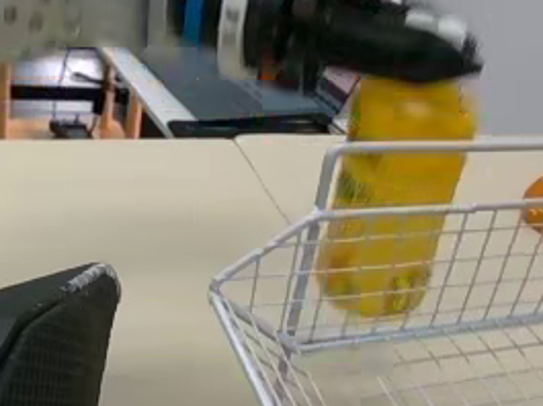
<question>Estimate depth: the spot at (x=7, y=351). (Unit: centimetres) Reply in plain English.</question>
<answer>The depth of the spot at (x=7, y=351) is 7.3 cm.</answer>
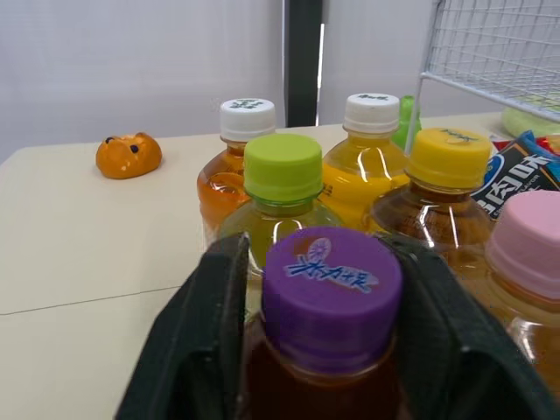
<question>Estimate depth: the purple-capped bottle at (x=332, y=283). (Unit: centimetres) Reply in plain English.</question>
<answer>The depth of the purple-capped bottle at (x=332, y=283) is 7.1 cm.</answer>
